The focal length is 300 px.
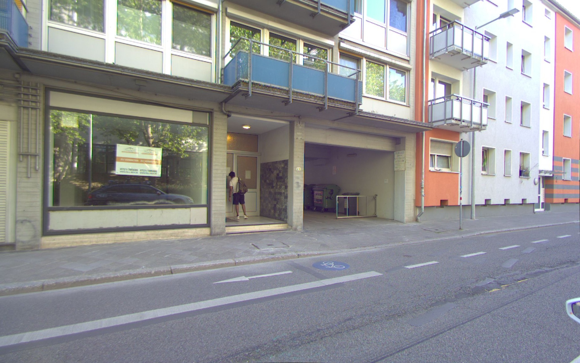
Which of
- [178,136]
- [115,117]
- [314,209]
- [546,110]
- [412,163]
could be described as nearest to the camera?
[115,117]

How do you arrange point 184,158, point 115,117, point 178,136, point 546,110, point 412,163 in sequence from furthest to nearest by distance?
point 546,110, point 412,163, point 184,158, point 178,136, point 115,117

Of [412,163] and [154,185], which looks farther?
[154,185]

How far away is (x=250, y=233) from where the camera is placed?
8517mm

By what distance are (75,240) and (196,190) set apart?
10.6ft

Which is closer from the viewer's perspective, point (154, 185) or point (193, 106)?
point (193, 106)

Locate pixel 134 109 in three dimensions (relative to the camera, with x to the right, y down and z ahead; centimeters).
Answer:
(-385, -173, 727)

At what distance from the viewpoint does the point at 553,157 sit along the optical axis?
19006mm

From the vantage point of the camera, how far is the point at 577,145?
69.0 ft

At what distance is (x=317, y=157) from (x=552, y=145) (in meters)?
15.2

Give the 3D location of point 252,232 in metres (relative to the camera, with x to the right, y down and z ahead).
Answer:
(-1.15, 1.35, 8.57)

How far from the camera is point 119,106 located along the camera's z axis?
710 centimetres

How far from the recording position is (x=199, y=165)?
28.5ft

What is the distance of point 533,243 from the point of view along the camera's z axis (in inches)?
323

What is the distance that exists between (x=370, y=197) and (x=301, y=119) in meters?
5.99

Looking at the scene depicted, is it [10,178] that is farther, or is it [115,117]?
[115,117]

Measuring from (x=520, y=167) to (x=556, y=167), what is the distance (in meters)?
5.17

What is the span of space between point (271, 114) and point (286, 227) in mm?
3417

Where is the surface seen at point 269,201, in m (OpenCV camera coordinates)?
(-0.83, 0.62, 10.80)

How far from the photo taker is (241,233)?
334 inches

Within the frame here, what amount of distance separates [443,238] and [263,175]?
20.9 ft

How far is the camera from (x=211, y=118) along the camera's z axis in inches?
321

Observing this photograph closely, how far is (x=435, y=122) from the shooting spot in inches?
478
